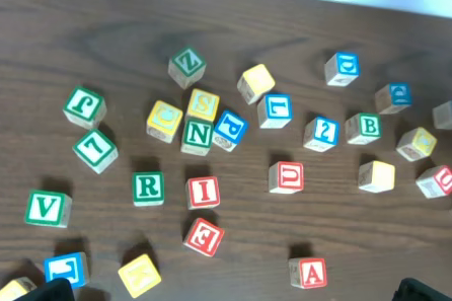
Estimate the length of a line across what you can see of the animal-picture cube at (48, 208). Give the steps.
Physical size ≈ 3.1 cm
Edge pixels: (46, 225), (51, 191)
Size in the image = √((51 - 46)² + (225 - 191)²) = 34 px
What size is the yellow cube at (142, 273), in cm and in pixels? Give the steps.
Physical size ≈ 3.1 cm
Edge pixels: (125, 284), (155, 266)
Size in the image = √((155 - 125)² + (284 - 266)²) = 35 px
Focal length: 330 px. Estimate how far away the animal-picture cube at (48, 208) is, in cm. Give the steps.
Distance from the camera = focal length × physical size / size in the image = 330 × 3.1 / 34 = 30.1 cm
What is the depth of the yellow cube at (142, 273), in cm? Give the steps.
Distance from the camera = focal length × physical size / size in the image = 330 × 3.1 / 35 = 29.2 cm
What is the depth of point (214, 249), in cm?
33.0
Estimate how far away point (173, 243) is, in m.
0.351
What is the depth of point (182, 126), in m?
0.378
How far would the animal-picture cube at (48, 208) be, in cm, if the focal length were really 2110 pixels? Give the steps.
Distance from the camera = focal length × physical size / size in the image = 2110 × 3.1 / 34 = 192.4 cm
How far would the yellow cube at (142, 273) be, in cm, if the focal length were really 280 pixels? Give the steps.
Distance from the camera = focal length × physical size / size in the image = 280 × 3.1 / 35 = 24.8 cm
